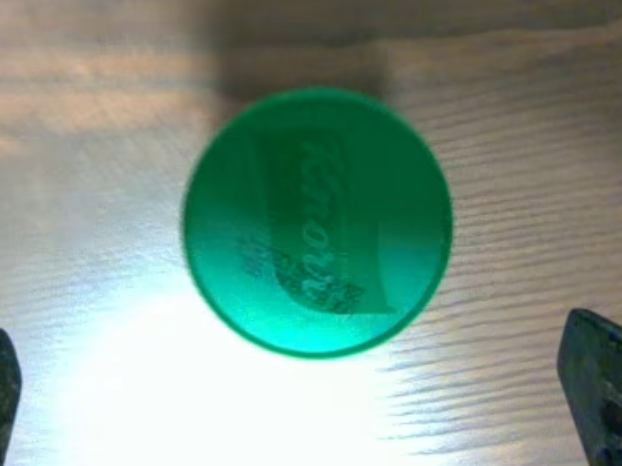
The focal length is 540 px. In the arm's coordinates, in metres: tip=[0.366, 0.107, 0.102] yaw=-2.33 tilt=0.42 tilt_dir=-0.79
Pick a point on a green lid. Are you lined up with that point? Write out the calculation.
Green lid: at (320, 200)
Where the gripper would land: (273, 321)
Error right in the picture ~ 0.011 m
Error up in the picture ~ 0.028 m
Picture right, in the arm's axes = (cos(yaw), sin(yaw)) = (cos(-2.33), sin(-2.33)) = (-0.688, -0.725)
Picture up, in the arm's axes = (-sin(yaw), cos(yaw)) = (0.725, -0.688)
Move = error right * picture right + error up * picture up = 0.011 * (-0.688, -0.725) + 0.028 * (0.725, -0.688) = (0.013, -0.027) m
Goal = tip + move = (0.366, 0.107) + (0.013, -0.027) = (0.379, 0.080) m
Length of the move = sqrt(0.013**2 + (-0.027)**2) = 0.030 m
Lined up (within 0.02 m)? 0.030 >= 0.02, so no
